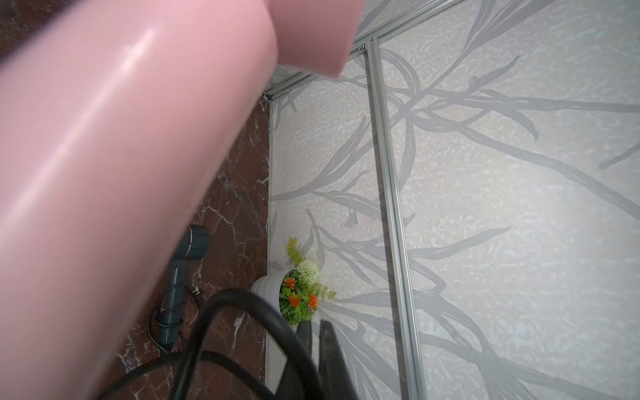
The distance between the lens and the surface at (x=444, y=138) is 537 mm.
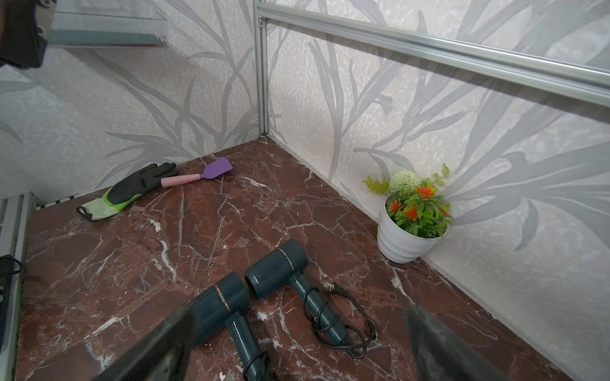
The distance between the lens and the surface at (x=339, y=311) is 418 mm.
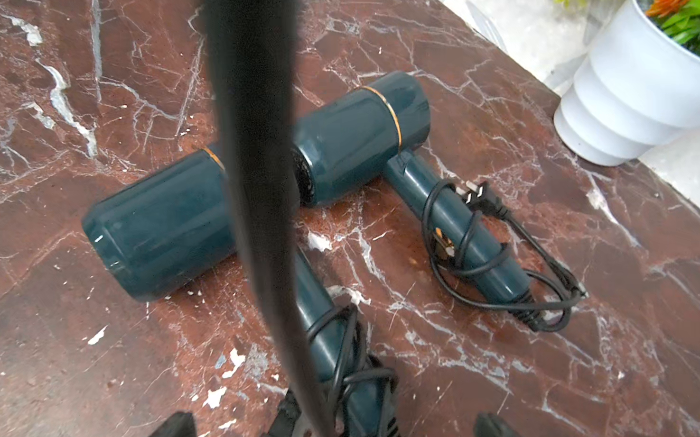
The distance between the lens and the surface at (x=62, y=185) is 232 mm.
